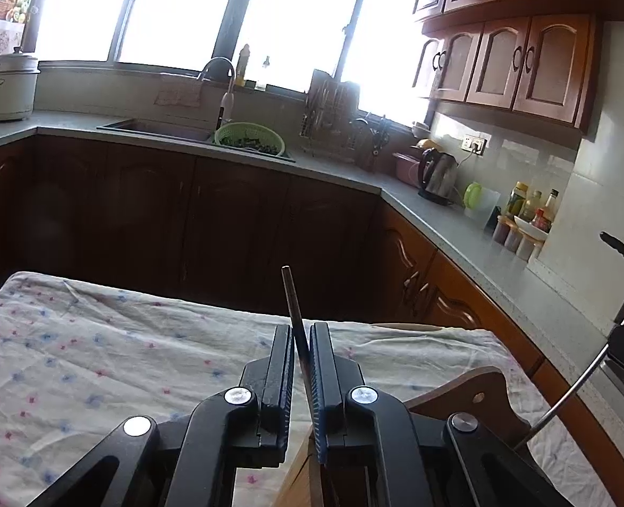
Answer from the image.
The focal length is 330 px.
Input: In the actual world, the spot at (348, 165) is how far from the spot at (102, 272) (metres)?
Output: 1.24
Input: How far is the spot at (200, 144) from the spot at (302, 86) (metres)?
Output: 0.90
Input: Distance of the spot at (325, 247) from the lens (metres)?
Output: 1.32
